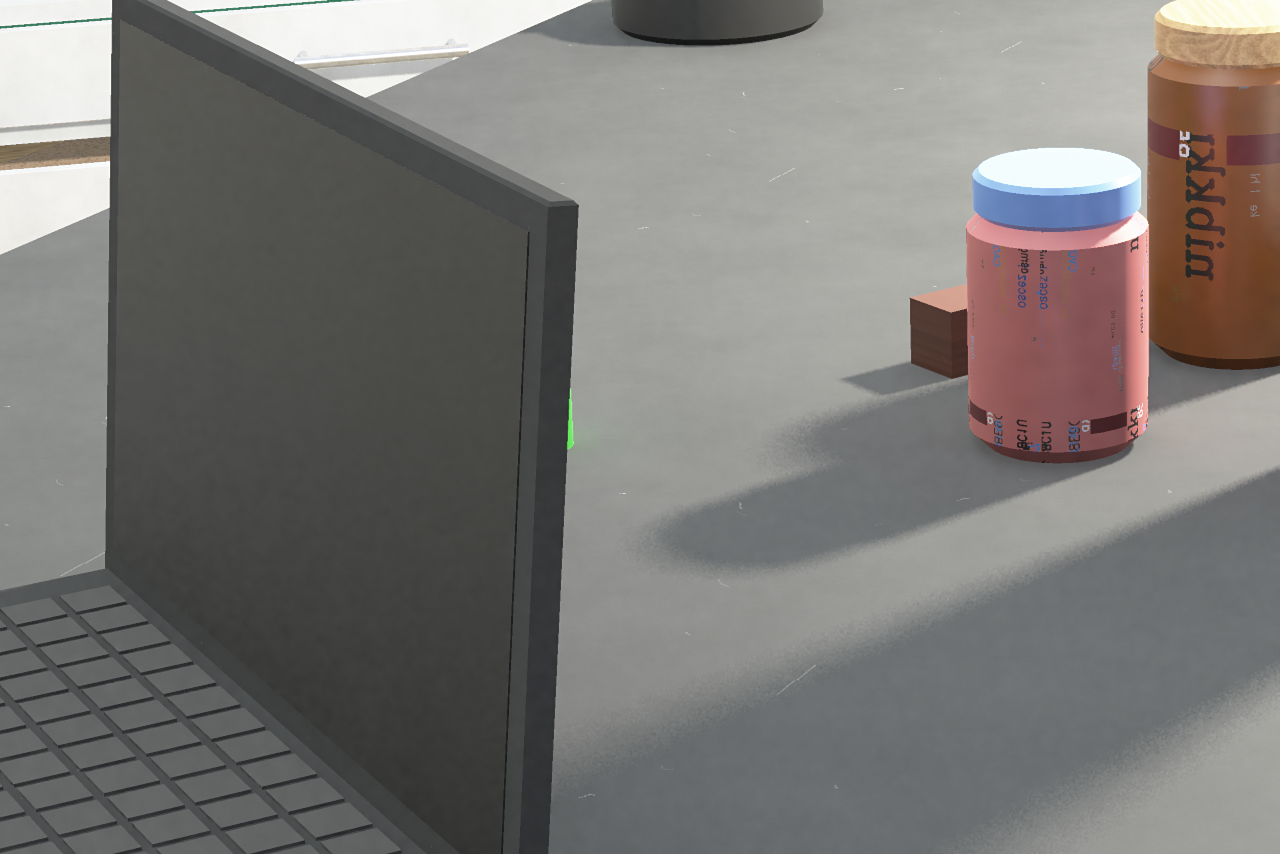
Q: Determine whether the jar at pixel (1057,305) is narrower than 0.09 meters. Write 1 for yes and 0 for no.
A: 1
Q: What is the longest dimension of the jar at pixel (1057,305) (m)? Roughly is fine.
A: 0.1 meters.
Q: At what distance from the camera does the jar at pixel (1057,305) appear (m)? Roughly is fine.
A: 1.3 meters, roughly.
